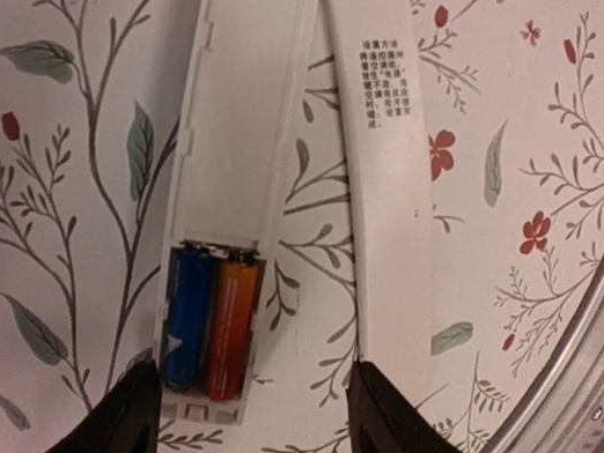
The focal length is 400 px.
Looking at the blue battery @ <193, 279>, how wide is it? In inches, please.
0.4 inches
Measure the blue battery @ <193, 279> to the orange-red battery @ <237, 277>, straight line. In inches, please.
0.4 inches
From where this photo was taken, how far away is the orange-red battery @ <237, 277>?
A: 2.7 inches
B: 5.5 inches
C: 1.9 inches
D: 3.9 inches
D
